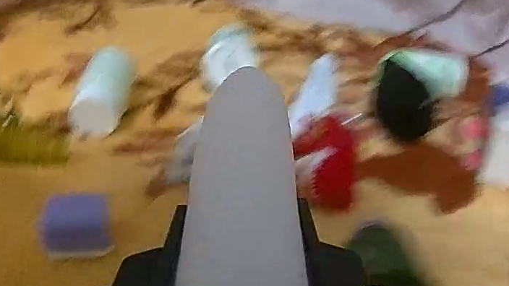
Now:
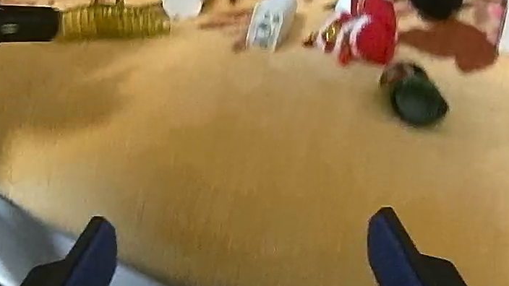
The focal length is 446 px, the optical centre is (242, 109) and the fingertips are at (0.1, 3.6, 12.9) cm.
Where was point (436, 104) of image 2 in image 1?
out of view
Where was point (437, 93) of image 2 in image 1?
[423, 274]
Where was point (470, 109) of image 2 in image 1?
[459, 275]
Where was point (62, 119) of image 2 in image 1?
out of view
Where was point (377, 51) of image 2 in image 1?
[338, 196]
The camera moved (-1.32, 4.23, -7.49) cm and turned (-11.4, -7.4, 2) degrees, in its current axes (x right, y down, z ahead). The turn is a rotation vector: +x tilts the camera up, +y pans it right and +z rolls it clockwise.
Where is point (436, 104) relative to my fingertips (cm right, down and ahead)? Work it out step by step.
Match in image 1: out of view, so can't triangulate
Depth ≈ 22.7 cm
Right of the camera ≈ 10.6 cm
Down from the camera ≈ -0.3 cm
From the fingertips = (right, down, depth) − fingertips = (10.6, -0.3, 22.7) − (0.1, 3.6, 12.9) = (10.5, -3.9, 9.8) cm
Between the fingers? no
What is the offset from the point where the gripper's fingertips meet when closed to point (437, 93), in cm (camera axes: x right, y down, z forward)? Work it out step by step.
Match in image 1: (423, 274)
Lens distortion: too large to triangulate
Depth ≈ 22.7 cm
Right of the camera ≈ 10.6 cm
Down from the camera ≈ -0.9 cm
From the fingertips = (right, down, depth) − fingertips = (10.6, -0.9, 22.7) − (0.1, 3.6, 12.9) = (10.5, -4.5, 9.8) cm
Between the fingers? no
